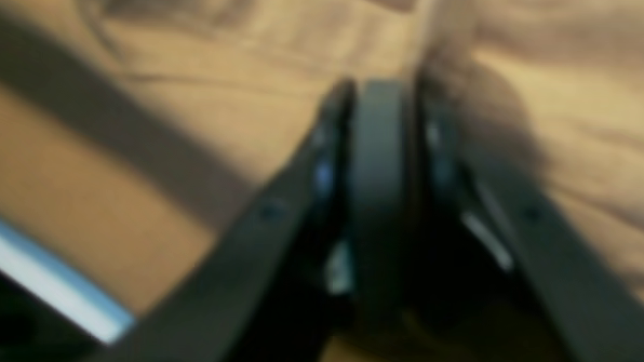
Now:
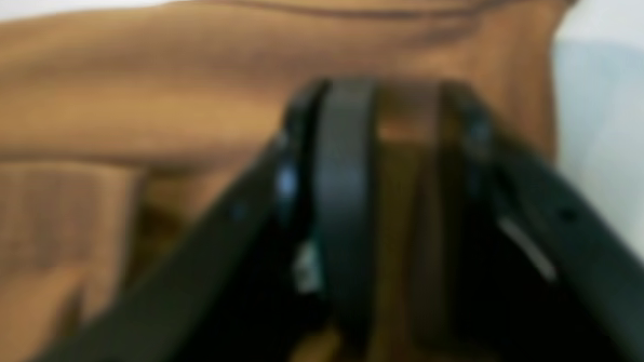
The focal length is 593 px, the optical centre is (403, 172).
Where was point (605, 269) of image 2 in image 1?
on the gripper
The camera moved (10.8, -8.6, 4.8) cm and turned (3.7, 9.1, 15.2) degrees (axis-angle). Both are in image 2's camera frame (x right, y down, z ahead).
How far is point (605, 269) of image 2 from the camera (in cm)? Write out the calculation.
In image 1: it moves with the camera, so can't triangulate
Estimated depth ≈ 7.2 cm
